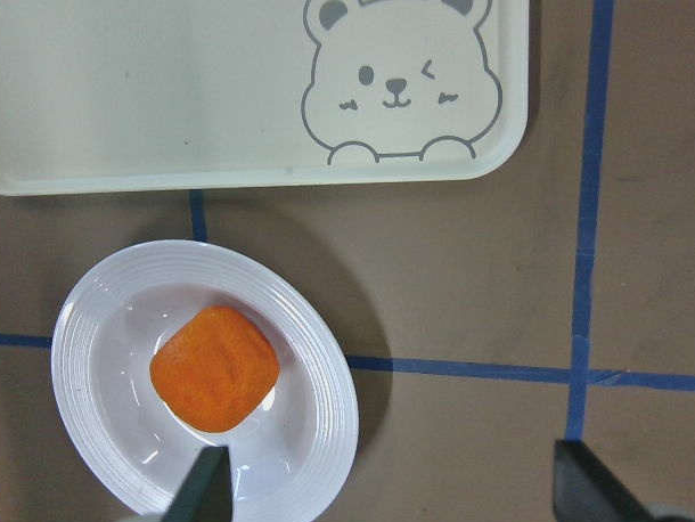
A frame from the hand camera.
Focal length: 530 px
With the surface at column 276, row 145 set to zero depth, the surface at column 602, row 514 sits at -21.1 cm.
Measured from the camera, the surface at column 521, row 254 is 31.1 cm away.
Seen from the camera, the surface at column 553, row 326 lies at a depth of 31.7 cm.
